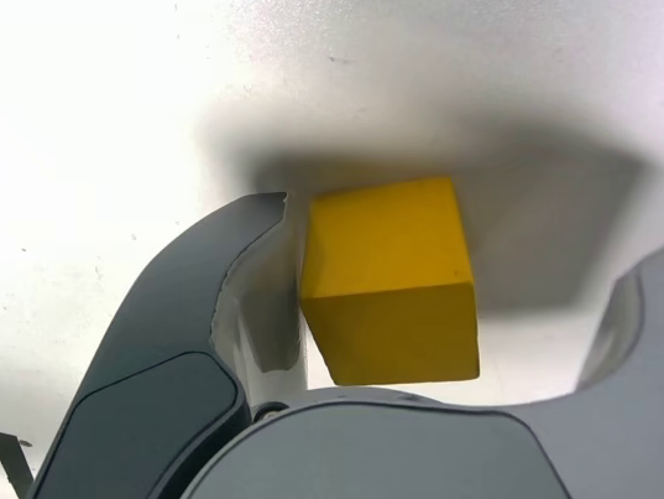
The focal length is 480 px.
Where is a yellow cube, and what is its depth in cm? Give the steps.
Location: (387, 284)
Endpoints: (301, 292), (471, 277)
Size in the image = √((471 - 301)² + (292 - 277)²) = 171 px
Real size ≈ 3.8 cm
Depth = focal length · real size / size in the image = 480 · 3.8 / 171 = 10.7 cm
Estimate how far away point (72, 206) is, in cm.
15.8
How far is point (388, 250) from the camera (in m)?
0.12
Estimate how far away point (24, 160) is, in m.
0.15
